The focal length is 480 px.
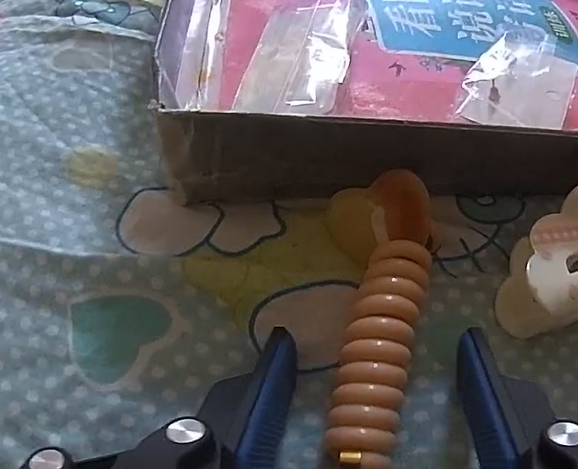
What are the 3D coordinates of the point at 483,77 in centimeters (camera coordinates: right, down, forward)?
(7.6, -6.4, 17.4)

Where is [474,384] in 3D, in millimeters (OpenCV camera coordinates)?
(41, 34, 97)

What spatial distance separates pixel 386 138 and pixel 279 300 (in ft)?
0.17

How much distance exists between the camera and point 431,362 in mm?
122

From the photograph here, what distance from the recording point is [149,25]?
200 millimetres

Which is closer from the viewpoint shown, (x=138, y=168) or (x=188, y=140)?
(x=188, y=140)

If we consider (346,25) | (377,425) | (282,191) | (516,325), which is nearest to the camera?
(377,425)

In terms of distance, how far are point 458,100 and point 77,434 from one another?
0.18 m

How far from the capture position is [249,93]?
163 millimetres

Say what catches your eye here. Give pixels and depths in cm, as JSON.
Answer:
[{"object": "orange hair clip", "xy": [379, 355], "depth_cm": 11.0}]

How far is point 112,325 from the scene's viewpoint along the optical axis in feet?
0.41

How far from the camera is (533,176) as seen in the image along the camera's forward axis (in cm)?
14.3

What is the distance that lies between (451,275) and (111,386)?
0.10 m

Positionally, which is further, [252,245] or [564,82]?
[564,82]

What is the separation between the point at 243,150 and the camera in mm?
131

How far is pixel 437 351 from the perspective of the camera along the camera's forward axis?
124 millimetres

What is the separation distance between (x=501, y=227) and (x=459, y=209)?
1.6 centimetres

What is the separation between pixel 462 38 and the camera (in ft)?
0.67
